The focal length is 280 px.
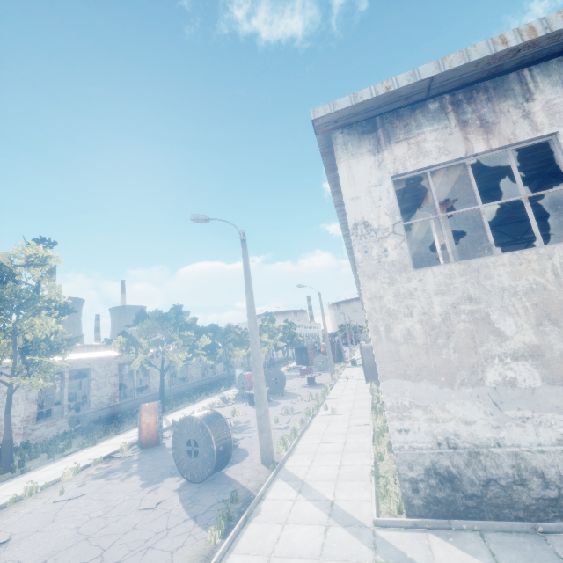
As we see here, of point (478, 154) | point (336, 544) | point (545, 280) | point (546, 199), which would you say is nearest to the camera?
point (336, 544)

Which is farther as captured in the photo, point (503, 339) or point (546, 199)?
point (546, 199)

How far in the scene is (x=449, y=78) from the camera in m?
7.08

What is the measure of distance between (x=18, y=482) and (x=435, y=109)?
20.0 meters

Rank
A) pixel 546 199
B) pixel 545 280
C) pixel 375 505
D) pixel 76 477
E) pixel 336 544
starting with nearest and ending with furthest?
pixel 336 544 < pixel 545 280 < pixel 375 505 < pixel 76 477 < pixel 546 199

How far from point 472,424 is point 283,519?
16.0ft

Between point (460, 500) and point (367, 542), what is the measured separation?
2168 mm

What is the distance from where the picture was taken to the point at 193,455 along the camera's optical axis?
943 centimetres

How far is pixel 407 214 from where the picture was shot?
1527cm

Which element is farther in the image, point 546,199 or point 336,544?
point 546,199

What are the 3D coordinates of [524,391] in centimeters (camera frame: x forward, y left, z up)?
(593, -513, -231)

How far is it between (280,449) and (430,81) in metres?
12.6

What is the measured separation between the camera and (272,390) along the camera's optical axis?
77.6ft

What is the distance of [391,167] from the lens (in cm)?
757

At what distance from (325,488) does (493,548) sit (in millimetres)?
3910

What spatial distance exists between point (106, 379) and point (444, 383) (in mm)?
25406

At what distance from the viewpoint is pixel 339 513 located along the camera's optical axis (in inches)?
263

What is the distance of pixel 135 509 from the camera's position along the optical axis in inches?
320

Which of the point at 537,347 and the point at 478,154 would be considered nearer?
the point at 537,347

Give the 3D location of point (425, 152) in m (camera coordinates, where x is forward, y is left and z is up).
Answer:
(7.37, -3.76, 3.37)

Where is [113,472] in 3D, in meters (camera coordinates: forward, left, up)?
(11.16, 6.64, -7.58)

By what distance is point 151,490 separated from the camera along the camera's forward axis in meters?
9.19

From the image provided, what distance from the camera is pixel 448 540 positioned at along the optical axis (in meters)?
5.40
